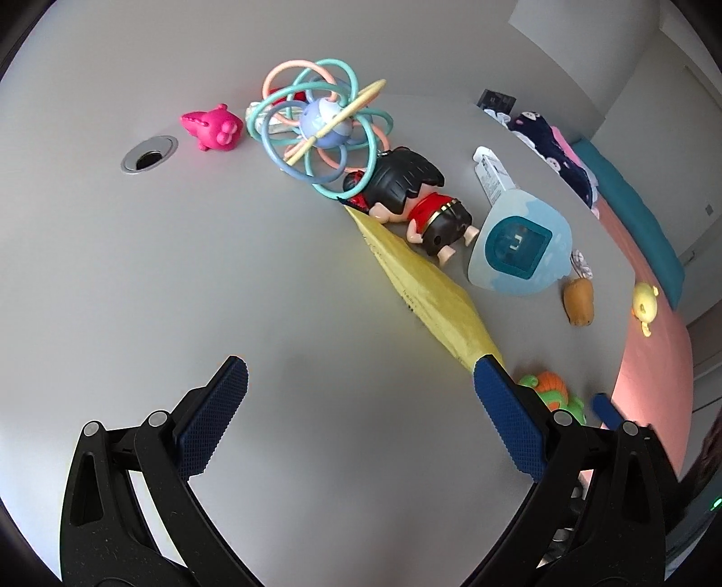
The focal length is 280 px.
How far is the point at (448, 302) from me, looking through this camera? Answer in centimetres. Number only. 14.4
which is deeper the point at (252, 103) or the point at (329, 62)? point at (252, 103)
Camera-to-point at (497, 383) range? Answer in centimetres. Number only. 8.6
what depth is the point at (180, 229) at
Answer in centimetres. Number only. 15.7
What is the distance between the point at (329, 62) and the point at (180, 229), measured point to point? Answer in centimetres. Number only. 16.1
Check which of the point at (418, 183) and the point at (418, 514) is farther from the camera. point at (418, 183)
